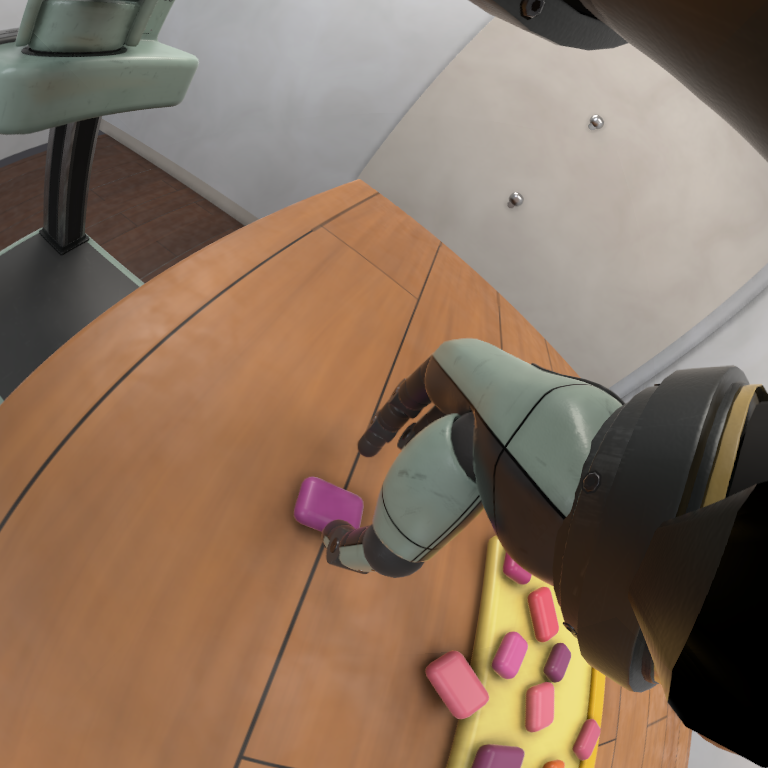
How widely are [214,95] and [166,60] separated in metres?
1.236

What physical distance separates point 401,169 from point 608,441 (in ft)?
4.467

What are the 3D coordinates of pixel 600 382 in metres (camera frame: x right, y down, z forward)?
(1.074, -0.007, 1.478)

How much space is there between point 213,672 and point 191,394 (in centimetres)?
15.2

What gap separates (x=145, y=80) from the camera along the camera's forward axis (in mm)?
253

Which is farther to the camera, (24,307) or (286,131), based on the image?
(286,131)

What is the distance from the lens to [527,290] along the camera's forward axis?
1.315m

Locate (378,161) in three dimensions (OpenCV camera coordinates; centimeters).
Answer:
(-2.1, -85.2, 113.0)

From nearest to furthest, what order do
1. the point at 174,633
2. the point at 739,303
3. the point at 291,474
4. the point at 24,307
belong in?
the point at 174,633 → the point at 291,474 → the point at 24,307 → the point at 739,303

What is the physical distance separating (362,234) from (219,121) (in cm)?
140.3

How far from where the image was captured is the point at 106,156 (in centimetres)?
110.3

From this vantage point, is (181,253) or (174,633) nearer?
(174,633)

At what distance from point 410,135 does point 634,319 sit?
120.8cm

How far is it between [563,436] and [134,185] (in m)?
1.885

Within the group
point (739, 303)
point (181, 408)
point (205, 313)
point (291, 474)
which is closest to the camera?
point (181, 408)

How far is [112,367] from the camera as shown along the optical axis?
15.6 centimetres

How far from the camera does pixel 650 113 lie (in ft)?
2.280

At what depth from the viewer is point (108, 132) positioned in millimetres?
1163

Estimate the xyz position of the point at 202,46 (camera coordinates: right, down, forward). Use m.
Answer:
(-0.820, -1.525, 0.855)

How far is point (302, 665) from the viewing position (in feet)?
0.432

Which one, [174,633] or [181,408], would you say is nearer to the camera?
[174,633]

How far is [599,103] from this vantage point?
2.474 ft

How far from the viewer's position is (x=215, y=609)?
127 millimetres
